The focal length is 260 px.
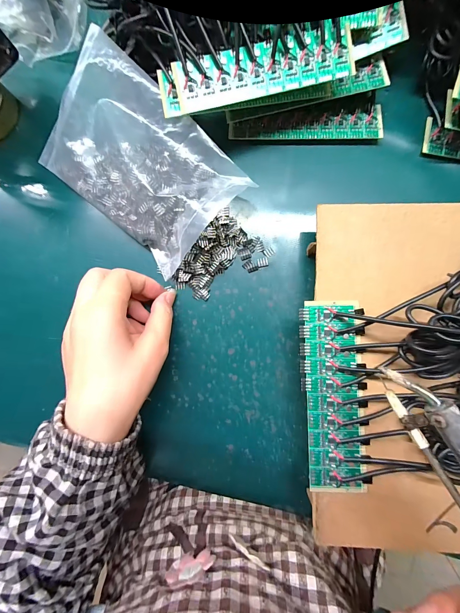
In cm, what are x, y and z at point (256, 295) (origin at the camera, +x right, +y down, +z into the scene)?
(2.5, -1.0, 24.3)

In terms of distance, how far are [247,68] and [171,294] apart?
19.2cm

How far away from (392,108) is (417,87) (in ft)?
0.094

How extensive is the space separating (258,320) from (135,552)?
27.0 centimetres

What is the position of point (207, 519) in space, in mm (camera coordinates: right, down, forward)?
(-23, 212, 259)

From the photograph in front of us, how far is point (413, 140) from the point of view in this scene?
244mm

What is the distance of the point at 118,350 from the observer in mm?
177

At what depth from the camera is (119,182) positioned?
235 mm

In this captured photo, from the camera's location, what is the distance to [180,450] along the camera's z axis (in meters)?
0.237

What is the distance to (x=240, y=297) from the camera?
0.244 metres

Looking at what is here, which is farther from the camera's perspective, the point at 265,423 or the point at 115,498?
the point at 265,423

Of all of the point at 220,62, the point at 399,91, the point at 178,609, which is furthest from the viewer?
the point at 399,91

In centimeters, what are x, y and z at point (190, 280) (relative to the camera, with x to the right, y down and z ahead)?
(-3.7, -2.4, 24.4)

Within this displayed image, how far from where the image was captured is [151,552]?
25.4 centimetres

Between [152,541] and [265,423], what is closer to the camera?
[265,423]

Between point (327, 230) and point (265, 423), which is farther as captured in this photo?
point (265, 423)

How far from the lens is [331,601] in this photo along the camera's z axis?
7.85 inches

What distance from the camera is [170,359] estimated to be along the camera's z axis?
0.243 m

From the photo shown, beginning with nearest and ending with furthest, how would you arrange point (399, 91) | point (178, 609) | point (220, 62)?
point (178, 609)
point (220, 62)
point (399, 91)

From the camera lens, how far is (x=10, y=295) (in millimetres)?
301

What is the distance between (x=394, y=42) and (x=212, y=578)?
45.2cm

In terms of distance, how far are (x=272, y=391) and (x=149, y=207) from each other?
0.197m

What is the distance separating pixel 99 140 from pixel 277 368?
0.856ft
